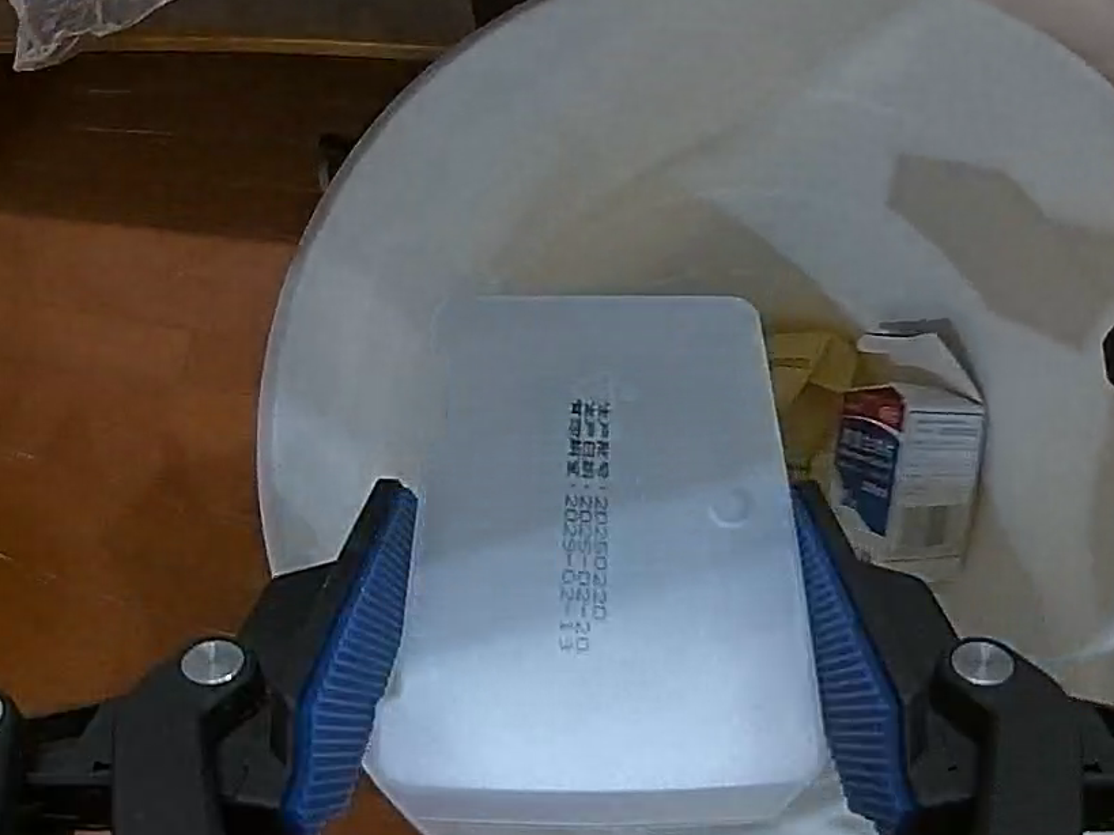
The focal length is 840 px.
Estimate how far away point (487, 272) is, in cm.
26.2
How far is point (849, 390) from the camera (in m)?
0.358
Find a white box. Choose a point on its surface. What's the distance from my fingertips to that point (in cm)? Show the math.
Where the fingertips would meet: pixel (591, 524), depth ≈ 13.1 cm
White box: pixel (603, 623), depth ≈ 9.8 cm
Forward = object depth - fingertip depth = 9.8 - 13.1 = -3.3 cm
Right of the fingertips ≈ 0.2 cm
Down from the fingertips ≈ 0.4 cm
Straight-line distance = sqrt(forward^2 + right^2 + down^2) = sqrt((-3.3)^2 + 0.2^2 + 0.4^2) = 3.3 cm
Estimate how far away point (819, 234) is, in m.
0.322
